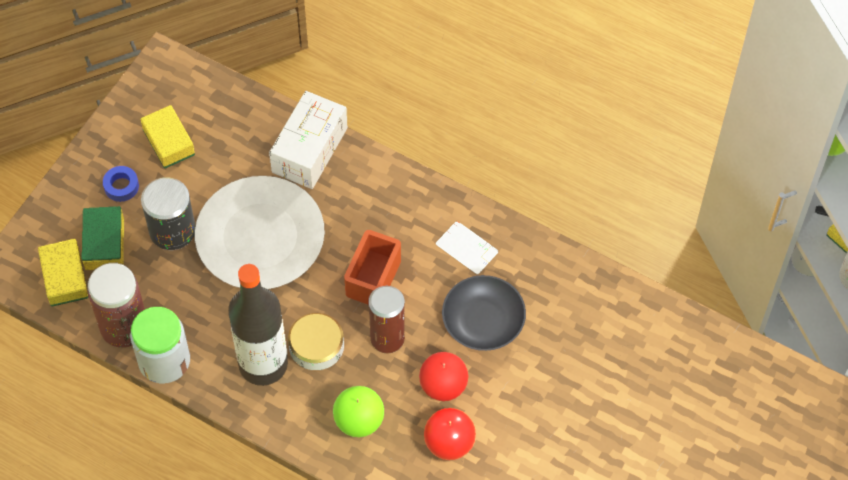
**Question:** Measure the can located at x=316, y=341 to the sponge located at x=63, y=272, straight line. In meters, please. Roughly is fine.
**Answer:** 0.4

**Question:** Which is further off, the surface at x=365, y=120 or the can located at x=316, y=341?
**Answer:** surface at x=365, y=120

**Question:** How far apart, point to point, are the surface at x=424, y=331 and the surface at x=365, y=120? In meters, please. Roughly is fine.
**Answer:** 1.3

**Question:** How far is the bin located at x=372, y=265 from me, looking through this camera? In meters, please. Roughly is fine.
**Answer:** 3.1

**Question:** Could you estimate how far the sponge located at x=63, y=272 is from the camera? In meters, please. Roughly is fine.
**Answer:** 3.1

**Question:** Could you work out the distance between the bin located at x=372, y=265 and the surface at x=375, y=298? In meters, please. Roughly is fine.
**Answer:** 0.2

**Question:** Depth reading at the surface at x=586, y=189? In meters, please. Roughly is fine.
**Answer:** 4.2

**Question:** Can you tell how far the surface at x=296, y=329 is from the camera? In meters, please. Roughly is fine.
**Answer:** 3.0

